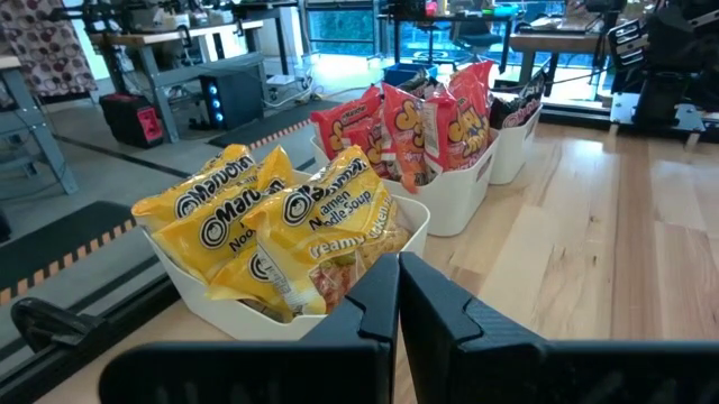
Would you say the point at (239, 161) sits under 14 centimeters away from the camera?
no

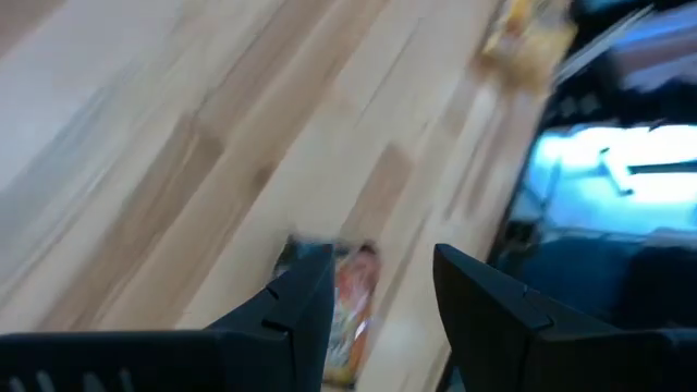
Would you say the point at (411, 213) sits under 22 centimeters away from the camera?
no

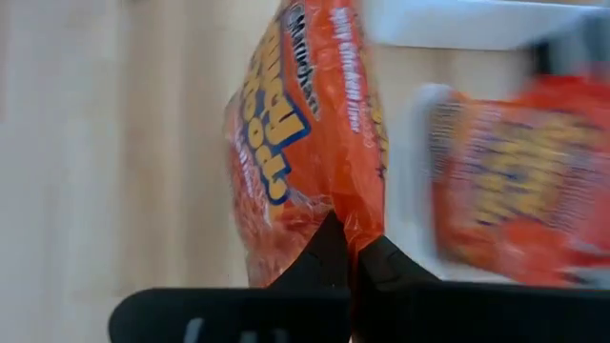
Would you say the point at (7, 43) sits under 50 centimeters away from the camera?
yes

